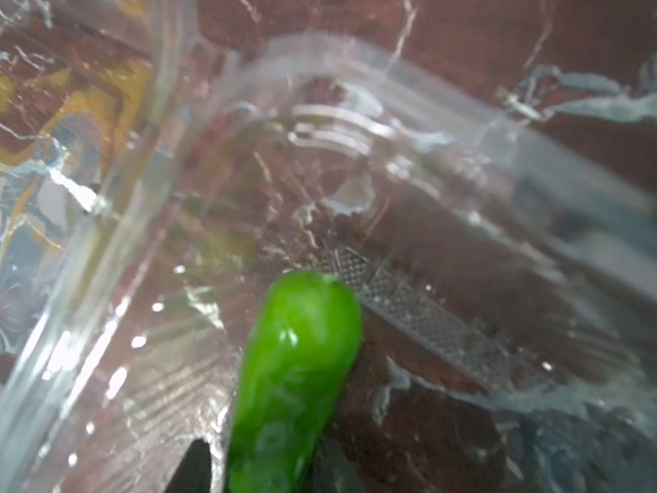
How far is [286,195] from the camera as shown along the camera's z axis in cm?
9.9

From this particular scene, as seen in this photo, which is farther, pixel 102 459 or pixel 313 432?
pixel 102 459

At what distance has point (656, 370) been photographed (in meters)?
0.095

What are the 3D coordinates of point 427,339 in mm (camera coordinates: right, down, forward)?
(23, 21, 97)

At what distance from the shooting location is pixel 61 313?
10.4cm

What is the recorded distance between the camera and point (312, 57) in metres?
0.098

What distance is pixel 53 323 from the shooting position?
0.104 metres

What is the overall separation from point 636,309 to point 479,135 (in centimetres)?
4.8

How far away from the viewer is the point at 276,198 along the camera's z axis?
0.326 feet

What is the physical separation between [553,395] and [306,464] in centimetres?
5.9

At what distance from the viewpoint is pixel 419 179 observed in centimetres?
9.7

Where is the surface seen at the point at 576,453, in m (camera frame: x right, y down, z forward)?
(0.055, 0.044, 0.096)

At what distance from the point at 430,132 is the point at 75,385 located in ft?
0.404

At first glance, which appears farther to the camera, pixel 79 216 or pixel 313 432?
pixel 79 216

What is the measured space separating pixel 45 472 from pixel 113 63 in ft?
0.406

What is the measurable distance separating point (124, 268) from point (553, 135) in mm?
115

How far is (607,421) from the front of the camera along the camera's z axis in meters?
0.095

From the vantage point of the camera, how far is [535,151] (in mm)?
95

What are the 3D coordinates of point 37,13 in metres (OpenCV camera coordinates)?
(-0.092, -0.069, 0.103)

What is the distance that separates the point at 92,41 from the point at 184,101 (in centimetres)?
3.6

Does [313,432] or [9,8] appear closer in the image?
[313,432]
